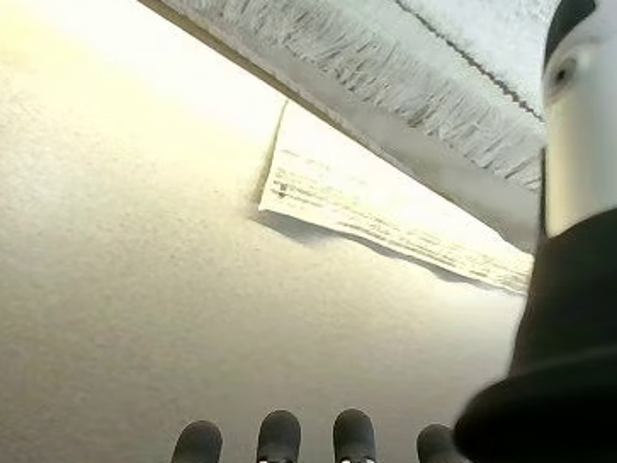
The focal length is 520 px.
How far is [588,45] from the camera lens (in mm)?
78

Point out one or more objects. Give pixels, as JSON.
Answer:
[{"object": "white paper", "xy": [369, 201]}]

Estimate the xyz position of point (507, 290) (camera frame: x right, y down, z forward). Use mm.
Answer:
(359, 107, 935)

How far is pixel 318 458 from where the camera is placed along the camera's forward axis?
80.1cm

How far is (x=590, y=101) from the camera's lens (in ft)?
0.240

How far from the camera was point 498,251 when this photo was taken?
901mm

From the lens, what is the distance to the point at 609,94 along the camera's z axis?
71 mm

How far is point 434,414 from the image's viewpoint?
36.20 inches

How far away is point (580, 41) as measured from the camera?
8.0 cm

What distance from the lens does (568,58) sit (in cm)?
8.1

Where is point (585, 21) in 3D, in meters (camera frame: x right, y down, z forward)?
(0.040, -0.030, 0.081)
